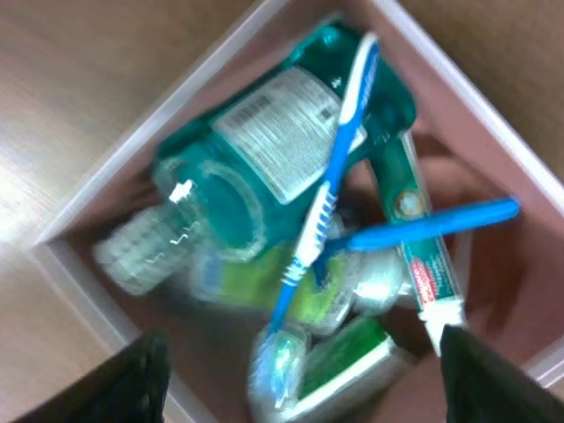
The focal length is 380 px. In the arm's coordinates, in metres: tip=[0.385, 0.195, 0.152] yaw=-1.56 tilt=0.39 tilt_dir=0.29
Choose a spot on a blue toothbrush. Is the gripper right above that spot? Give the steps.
Blue toothbrush: at (310, 246)
Spot straight below the gripper: (318, 265)
Offset right in the image ≈ -0.003 m
Offset up in the image ≈ 0.013 m
Image right, in the arm's axes = (cos(yaw), sin(yaw)) = (cos(-1.56), sin(-1.56)) = (0.011, -1.000)
Image up, in the arm's axes = (-sin(yaw), cos(yaw)) = (1.000, 0.011)
Move = offset right × image right + offset up × image up = -0.003 × (0.011, -1.000) + 0.013 × (1.000, 0.011) = (0.013, 0.003) m
New position = tip + move = (0.385, 0.195) + (0.013, 0.003) = (0.398, 0.198) m
Distance to move = √(0.013² + 0.003²) = 0.013 m
Lined up (within 0.02 m)? 0.013 < 0.02, so yes
